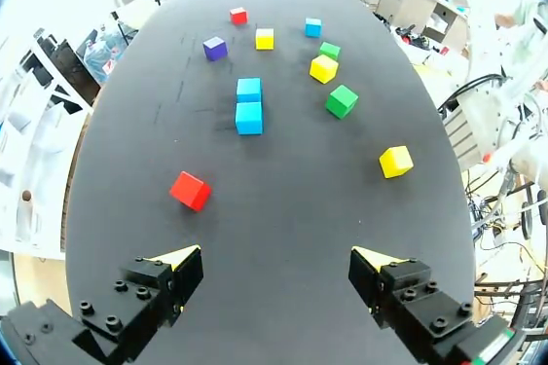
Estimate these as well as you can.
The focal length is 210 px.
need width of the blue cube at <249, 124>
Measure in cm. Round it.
3
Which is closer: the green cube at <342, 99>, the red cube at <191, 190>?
red cube
